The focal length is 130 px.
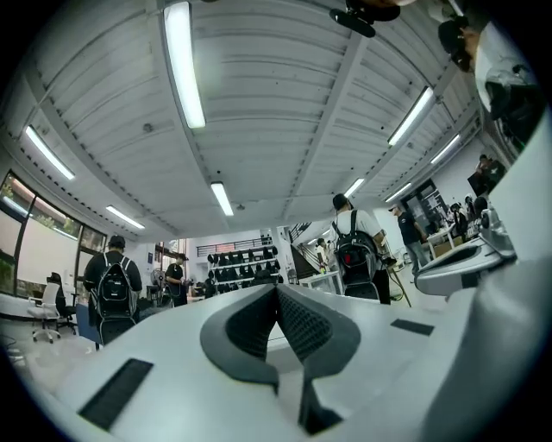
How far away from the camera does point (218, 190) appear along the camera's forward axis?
7.032 feet

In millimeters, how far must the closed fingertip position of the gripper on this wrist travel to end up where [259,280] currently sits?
2606

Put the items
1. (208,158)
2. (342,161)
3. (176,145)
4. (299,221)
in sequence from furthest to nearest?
(299,221), (342,161), (208,158), (176,145)

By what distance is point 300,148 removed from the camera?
213.5 centimetres

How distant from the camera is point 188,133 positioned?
4.335 feet

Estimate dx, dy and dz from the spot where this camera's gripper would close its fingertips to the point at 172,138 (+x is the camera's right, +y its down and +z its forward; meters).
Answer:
(-1.460, -1.236, 1.285)

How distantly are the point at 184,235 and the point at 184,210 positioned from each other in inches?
59.74

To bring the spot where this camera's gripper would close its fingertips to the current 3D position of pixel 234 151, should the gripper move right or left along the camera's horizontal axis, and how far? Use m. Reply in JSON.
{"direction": "left", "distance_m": 0.669}

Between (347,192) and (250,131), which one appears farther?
(347,192)

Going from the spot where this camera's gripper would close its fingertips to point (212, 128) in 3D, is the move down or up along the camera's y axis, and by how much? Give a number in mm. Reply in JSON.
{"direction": "up", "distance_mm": 1339}

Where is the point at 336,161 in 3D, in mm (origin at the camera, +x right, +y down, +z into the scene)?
(1367, -1310, 2573)

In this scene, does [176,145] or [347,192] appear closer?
[176,145]

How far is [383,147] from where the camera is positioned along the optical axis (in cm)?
222.7

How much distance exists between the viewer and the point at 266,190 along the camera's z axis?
10.215ft

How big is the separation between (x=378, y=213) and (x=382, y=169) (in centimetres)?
247.5

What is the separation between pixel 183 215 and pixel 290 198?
3.03 m

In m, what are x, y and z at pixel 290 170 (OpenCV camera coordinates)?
(0.325, -1.066, 2.622)

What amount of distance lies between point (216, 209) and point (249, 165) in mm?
1713

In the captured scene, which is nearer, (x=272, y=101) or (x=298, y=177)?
(x=272, y=101)

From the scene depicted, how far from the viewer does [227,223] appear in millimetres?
3960

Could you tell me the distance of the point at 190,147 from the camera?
1.40 meters

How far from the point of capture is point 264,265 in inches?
142.43

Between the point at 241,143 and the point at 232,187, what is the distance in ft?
3.66

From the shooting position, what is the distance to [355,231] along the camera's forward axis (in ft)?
3.47

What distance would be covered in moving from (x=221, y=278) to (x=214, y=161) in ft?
9.55

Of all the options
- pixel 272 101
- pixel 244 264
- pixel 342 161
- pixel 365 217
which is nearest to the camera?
pixel 365 217

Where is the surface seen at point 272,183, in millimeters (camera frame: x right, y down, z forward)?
(-60, -866, 2916)
